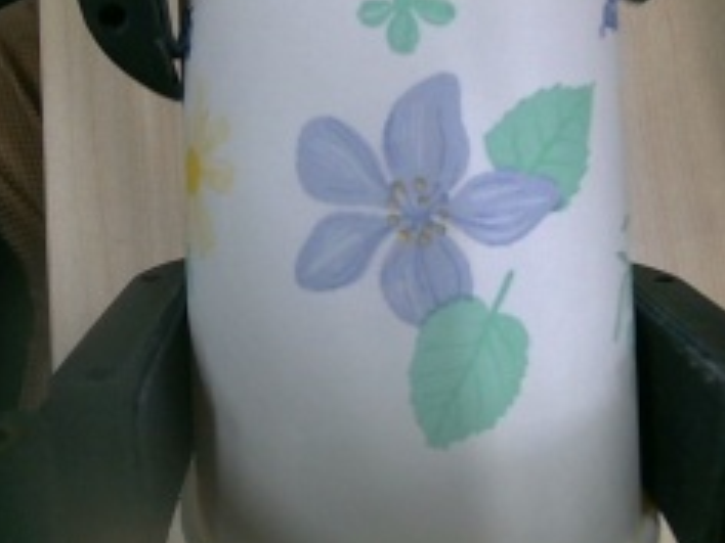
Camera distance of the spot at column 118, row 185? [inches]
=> 6.5
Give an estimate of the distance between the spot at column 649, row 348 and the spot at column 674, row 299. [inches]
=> 0.3
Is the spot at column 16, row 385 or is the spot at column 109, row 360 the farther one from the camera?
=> spot at column 16, row 385
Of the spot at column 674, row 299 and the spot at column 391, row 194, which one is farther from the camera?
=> spot at column 674, row 299
